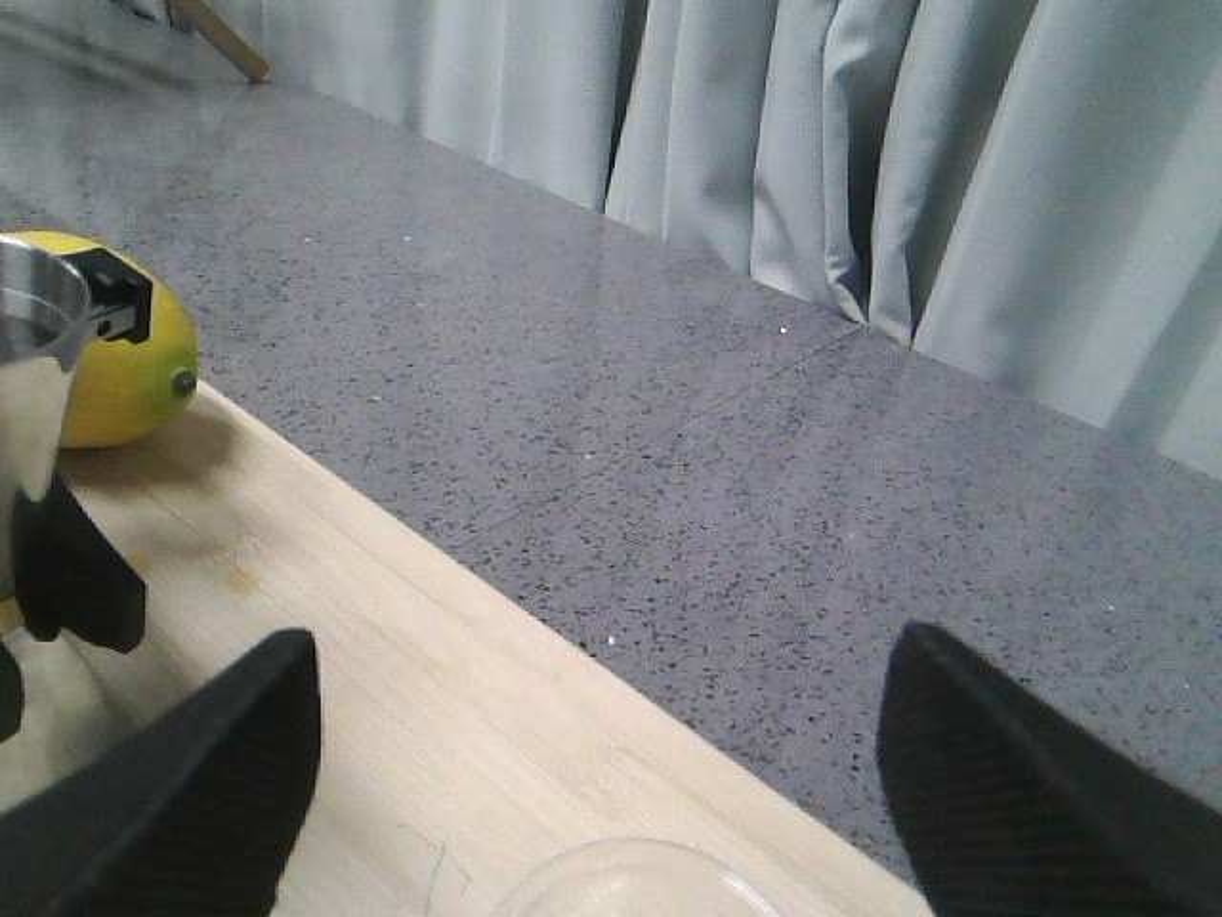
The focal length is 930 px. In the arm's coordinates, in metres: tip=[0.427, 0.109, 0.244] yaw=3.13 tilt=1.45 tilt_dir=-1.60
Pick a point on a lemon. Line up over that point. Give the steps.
Lemon: pixel (125, 365)
Where the gripper would land: below the image
Gap right in the image ≈ -0.135 m
Gap up in the image ≈ 0.162 m
Image right, in the arm's axes = (cos(yaw), sin(yaw)) = (cos(3.13), sin(3.13)) = (-1.000, 0.012)
Image up, in the arm's axes = (-sin(yaw), cos(yaw)) = (-0.012, -1.000)
Move = gap right × image right + gap up × image up = -0.135 × (-1.000, 0.012) + 0.162 × (-0.012, -1.000) = (0.133, -0.164) m
Target = tip + move = (0.427, 0.109) + (0.133, -0.164) = (0.560, -0.055) m
Distance to move = √(0.133² + (-0.164)²) = 0.211 m
Lined up already (within 0.02 m)? 0.211 ≥ 0.02, so no
